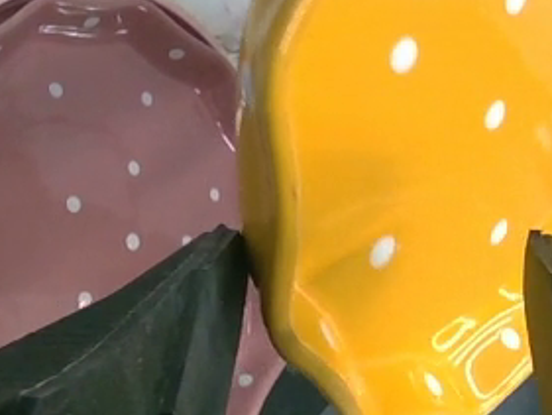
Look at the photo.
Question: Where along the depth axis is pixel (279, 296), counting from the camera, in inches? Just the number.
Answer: 5.6

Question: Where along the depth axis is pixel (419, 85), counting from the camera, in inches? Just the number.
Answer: 6.6

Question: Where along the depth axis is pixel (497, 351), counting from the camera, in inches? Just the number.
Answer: 8.9

